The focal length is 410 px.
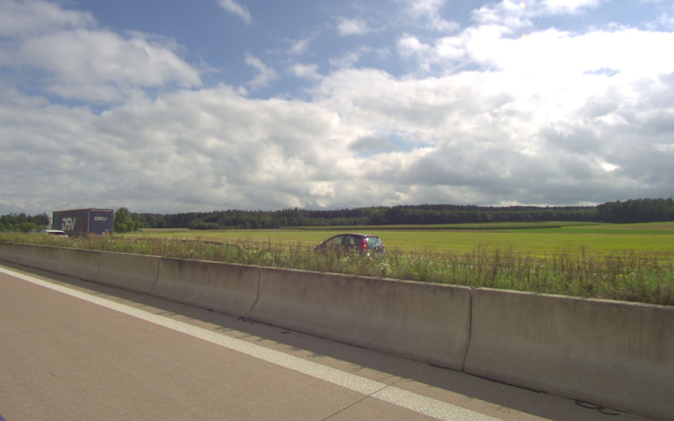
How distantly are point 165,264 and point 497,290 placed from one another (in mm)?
6771

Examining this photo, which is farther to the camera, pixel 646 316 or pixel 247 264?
pixel 247 264

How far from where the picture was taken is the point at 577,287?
4.05 metres

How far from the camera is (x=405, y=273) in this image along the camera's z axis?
5.20m

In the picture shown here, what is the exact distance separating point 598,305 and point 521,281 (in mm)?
764

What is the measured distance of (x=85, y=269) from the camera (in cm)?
1159

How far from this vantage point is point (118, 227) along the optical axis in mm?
44072

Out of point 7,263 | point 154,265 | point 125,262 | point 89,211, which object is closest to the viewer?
point 154,265

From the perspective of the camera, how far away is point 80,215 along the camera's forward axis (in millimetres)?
45891

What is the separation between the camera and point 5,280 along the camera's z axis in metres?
11.9

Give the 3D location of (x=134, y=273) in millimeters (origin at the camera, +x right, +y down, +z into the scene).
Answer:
(-4749, 1445, 9502)

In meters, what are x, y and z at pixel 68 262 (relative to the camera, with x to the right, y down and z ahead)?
(-8.47, 1.60, 12.74)

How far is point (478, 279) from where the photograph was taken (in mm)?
4547

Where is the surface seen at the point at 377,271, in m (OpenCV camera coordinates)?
(0.52, 0.78, 5.42)

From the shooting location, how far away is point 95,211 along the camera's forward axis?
42.5 m

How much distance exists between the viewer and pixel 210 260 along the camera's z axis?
826 centimetres

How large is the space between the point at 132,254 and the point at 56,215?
52126 millimetres

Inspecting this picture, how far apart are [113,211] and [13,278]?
34.6 m

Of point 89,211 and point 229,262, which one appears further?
point 89,211

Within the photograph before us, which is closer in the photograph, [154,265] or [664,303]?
[664,303]

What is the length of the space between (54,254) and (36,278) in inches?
81.6

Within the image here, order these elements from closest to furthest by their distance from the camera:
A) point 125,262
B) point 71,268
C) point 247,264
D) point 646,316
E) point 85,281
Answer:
point 646,316 < point 247,264 < point 125,262 < point 85,281 < point 71,268

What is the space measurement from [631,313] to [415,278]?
2.14 m
